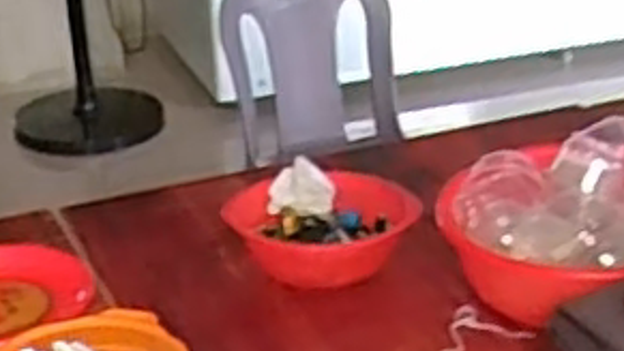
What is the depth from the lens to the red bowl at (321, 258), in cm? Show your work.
Edges: (228, 227), (422, 203)
Physical span parallel to the image plane ≈ 25.4 cm
Span in pixels = √((422 - 228)² + (227 - 203)²) = 195 px
Focal length ≈ 1240 px
Distance = focal length · physical span / span in pixels = 1240 · 25.4 / 195 = 161.5 cm
